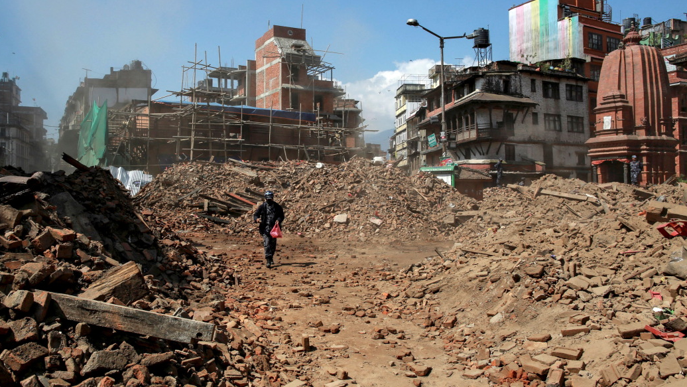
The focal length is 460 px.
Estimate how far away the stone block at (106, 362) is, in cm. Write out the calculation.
Edges: (81, 370), (127, 363)
True span ≈ 39.5 cm
Apparent span = √((127 - 81)² + (370 - 363)²) = 47 px
Depth = focal length · true span / apparent span = 460 · 39.5 / 47 = 386.6 cm
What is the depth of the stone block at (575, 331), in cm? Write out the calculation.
Edges: (561, 332), (589, 329)
True span ≈ 33.3 cm
Apparent span = √((589 - 561)² + (332 - 329)²) = 28 px
Depth = focal length · true span / apparent span = 460 · 33.3 / 28 = 547.1 cm
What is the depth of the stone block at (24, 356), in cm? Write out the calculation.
Edges: (4, 364), (46, 347)
True span ≈ 36.1 cm
Apparent span = √((46 - 4)² + (364 - 347)²) = 45 px
Depth = focal length · true span / apparent span = 460 · 36.1 / 45 = 369.0 cm
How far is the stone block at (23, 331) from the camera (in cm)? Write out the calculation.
Edges: (12, 335), (38, 327)
True span ≈ 22.7 cm
Apparent span = √((38 - 12)² + (335 - 327)²) = 27 px
Depth = focal length · true span / apparent span = 460 · 22.7 / 27 = 386.7 cm
